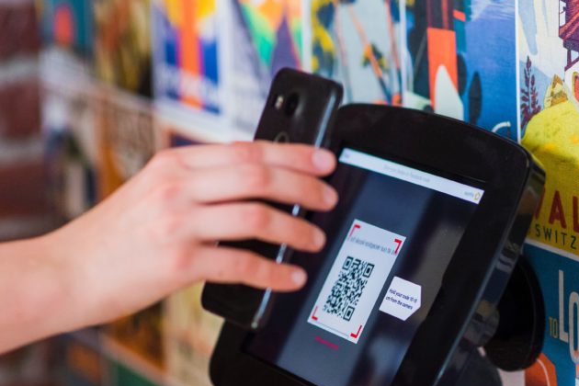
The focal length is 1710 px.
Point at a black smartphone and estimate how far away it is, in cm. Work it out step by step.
Location: (277, 124)
Edge pixels: (232, 323), (312, 74)
Size in pixels = √((312 - 232)² + (323 - 74)²) = 262 px
Actual size ≈ 16.0 cm
Distance from the camera = focal length · actual size / size in pixels = 1710 · 16.0 / 262 = 104.4 cm
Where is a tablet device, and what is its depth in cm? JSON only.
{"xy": [387, 287], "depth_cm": 97.6}
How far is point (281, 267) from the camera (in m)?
1.025
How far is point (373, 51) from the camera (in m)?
1.127
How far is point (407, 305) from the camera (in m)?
0.958
